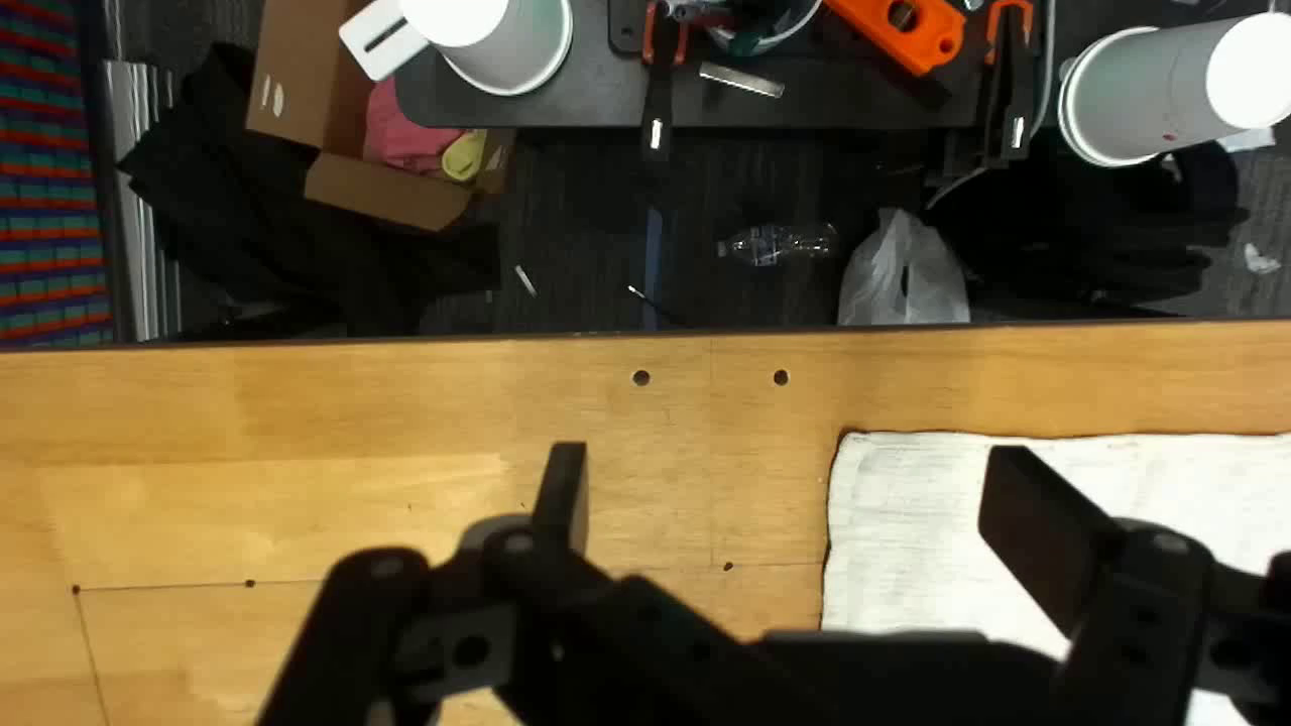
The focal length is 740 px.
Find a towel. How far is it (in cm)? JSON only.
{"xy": [916, 576], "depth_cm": 45.8}
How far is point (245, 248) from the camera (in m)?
1.208
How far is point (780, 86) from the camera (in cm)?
51.9
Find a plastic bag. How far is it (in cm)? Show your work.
Pixel: (908, 253)
Endpoints: (848, 267), (960, 267)
Size in pixels = 960 - 848 = 112 px
Real size ≈ 19.4 cm
Depth = focal length · real size / size in pixels = 740 · 19.4 / 112 = 128.2 cm
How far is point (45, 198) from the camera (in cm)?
104.1
